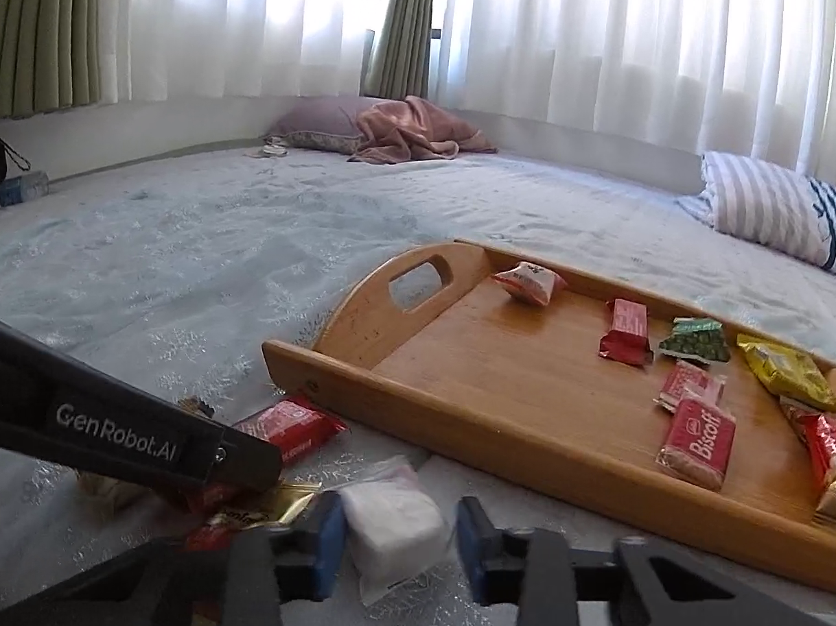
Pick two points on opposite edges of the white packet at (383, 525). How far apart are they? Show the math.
Physical size ~ 3.4 cm
Edge pixels: (357, 480), (413, 576)
Apparent size = sqrt((413 - 357)**2 + (576 - 480)**2) = 111 px
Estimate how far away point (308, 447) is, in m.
0.211
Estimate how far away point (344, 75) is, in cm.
141.0
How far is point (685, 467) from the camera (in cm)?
20.3
